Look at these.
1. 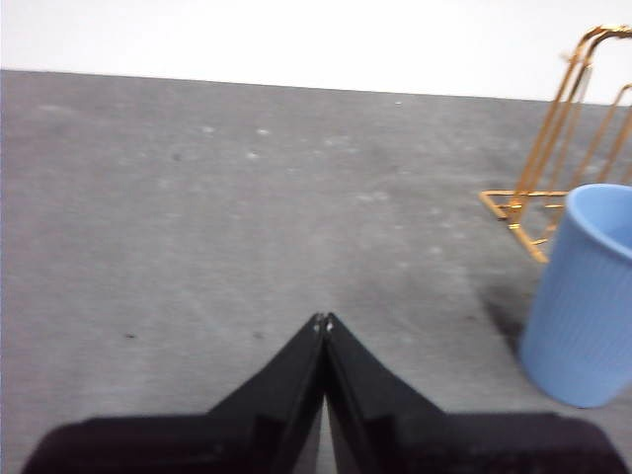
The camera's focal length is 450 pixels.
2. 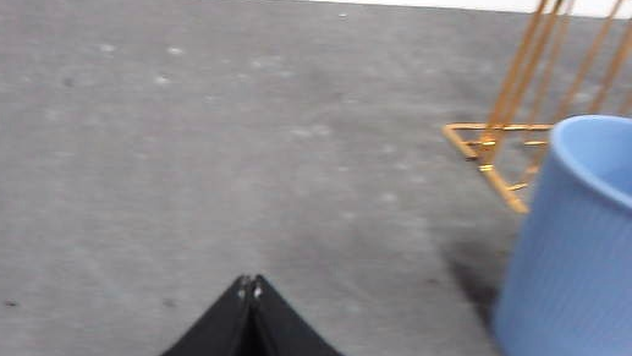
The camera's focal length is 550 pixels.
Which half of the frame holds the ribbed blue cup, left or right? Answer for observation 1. Right.
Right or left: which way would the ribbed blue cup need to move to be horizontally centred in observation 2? Left.
